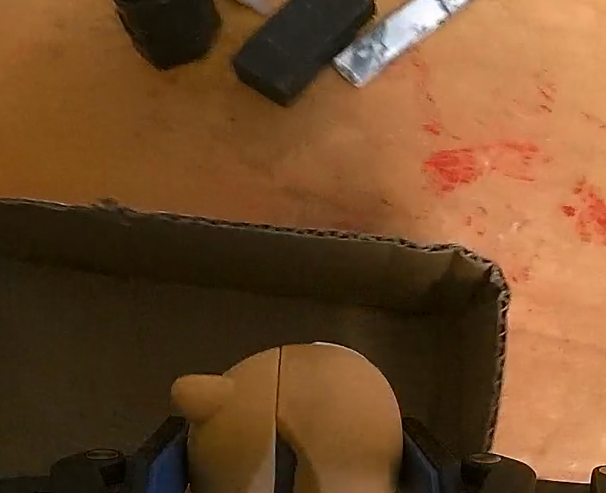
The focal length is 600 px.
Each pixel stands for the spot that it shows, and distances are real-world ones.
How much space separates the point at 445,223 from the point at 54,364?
0.589 feet

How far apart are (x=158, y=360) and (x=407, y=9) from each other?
197 millimetres

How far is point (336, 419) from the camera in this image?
112mm

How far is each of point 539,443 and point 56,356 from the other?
0.207 metres

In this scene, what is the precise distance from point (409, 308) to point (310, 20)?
0.142 m

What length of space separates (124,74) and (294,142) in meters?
0.100

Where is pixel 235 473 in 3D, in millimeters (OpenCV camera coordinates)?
(-13, 43, 108)

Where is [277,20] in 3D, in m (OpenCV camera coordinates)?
(-0.012, -0.107, 0.272)

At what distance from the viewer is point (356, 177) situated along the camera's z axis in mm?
257

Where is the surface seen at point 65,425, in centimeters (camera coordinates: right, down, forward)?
(-10.3, 7.7, 23.9)

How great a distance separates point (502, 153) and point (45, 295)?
0.701 ft

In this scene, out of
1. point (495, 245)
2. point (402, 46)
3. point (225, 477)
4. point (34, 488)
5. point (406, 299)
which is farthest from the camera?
point (402, 46)

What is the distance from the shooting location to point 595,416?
0.702ft

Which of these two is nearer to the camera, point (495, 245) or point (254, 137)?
point (495, 245)

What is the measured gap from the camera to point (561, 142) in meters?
0.250

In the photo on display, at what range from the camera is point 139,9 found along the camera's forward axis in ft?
0.833

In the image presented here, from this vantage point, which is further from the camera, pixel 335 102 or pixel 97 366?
pixel 335 102

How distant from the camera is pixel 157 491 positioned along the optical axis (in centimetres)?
9.6

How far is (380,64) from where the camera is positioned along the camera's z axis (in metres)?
0.268

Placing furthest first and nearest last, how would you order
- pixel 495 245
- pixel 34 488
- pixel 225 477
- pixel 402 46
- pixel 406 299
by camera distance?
pixel 402 46, pixel 495 245, pixel 406 299, pixel 225 477, pixel 34 488

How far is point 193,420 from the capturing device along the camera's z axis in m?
0.116

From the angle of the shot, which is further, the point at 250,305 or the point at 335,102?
the point at 335,102

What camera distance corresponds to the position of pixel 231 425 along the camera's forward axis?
112 mm
